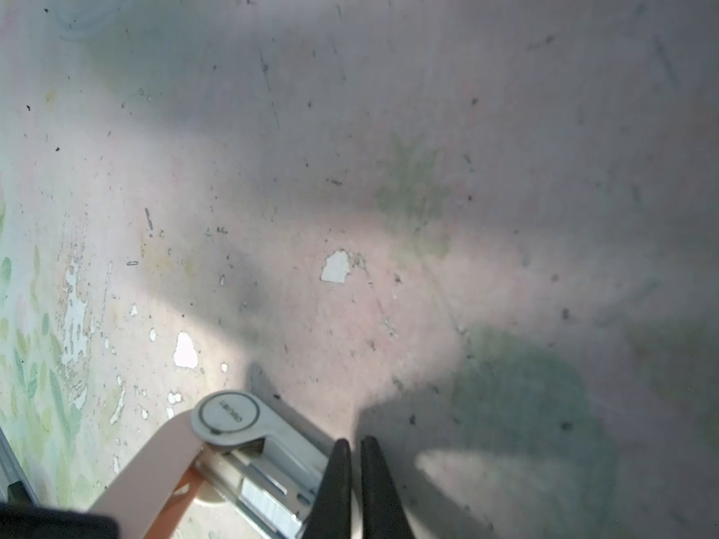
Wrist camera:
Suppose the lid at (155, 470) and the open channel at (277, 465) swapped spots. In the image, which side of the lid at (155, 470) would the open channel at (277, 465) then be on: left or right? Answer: left
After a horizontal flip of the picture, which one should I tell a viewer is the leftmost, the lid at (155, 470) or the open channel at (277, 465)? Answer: the open channel
